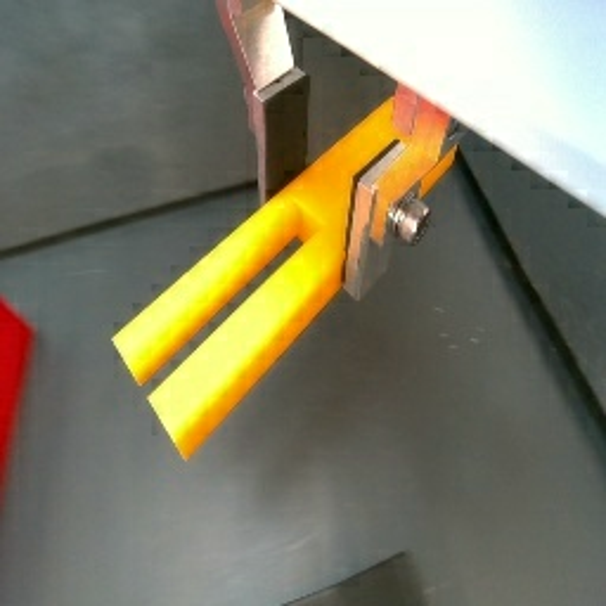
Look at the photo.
[INFO] deeper object, the point at (x=370, y=169) vs the point at (x=147, y=285): the point at (x=147, y=285)
[INFO] greater camera distance (the point at (x=105, y=273), the point at (x=372, y=342)): the point at (x=105, y=273)
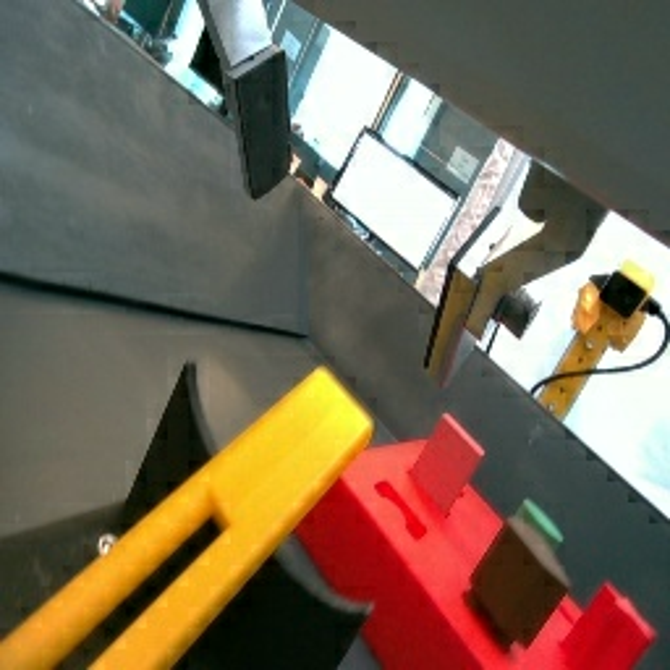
[INFO] deeper object, the point at (x=584, y=564) vs the point at (x=205, y=66): the point at (x=205, y=66)
[INFO] greater camera distance (the point at (x=365, y=179), the point at (x=626, y=268)): the point at (x=365, y=179)
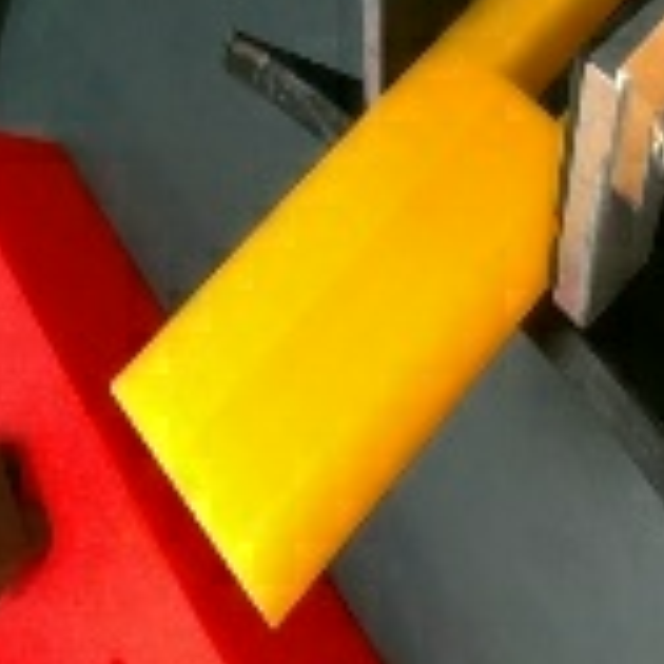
[INFO] deeper object, the point at (x=308, y=392) vs the point at (x=245, y=181): the point at (x=245, y=181)
[INFO] greater camera distance (the point at (x=129, y=555), the point at (x=482, y=281)): the point at (x=129, y=555)
